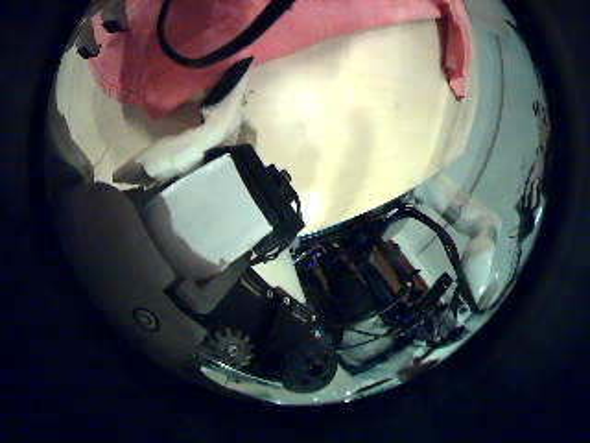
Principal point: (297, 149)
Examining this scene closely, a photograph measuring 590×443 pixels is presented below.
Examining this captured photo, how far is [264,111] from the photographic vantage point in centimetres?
8.3

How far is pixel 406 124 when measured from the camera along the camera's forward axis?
0.13 metres

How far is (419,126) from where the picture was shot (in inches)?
5.56

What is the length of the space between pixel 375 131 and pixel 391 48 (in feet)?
0.25

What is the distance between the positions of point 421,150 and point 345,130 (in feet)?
0.54

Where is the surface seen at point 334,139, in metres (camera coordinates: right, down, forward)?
(0.029, -0.008, 0.108)

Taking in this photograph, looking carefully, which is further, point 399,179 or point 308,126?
point 399,179

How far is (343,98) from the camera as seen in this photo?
0.10 metres

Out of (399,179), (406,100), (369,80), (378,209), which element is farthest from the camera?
(378,209)

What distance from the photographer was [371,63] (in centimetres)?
8.8

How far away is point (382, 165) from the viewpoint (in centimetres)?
14.5

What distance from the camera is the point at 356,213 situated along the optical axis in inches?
6.94

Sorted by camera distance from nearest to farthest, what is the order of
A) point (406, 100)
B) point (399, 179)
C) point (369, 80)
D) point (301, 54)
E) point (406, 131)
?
point (301, 54) < point (369, 80) < point (406, 100) < point (406, 131) < point (399, 179)

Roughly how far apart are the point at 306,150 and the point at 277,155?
2.2cm

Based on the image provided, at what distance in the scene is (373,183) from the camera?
15.5 cm

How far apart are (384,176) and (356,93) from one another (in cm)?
11.8

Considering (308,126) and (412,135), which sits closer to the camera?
(308,126)

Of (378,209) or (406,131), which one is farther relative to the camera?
(378,209)

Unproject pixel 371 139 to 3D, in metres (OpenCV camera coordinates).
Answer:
(0.069, -0.009, 0.121)

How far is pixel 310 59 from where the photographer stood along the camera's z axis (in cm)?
7.7

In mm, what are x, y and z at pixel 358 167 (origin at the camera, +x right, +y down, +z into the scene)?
(61, 18, 132)

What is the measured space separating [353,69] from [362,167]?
0.09m

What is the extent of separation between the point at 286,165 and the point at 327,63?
0.251ft
